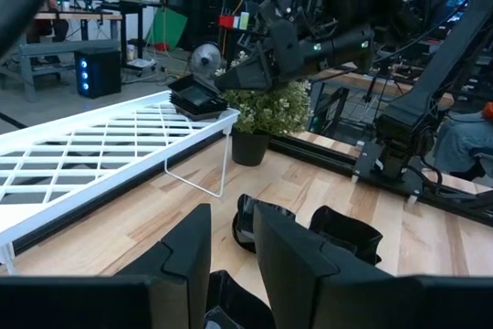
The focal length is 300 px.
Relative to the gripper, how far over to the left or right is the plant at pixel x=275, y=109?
right 10.4 cm
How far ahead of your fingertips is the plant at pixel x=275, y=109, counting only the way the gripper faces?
about 41.3 cm
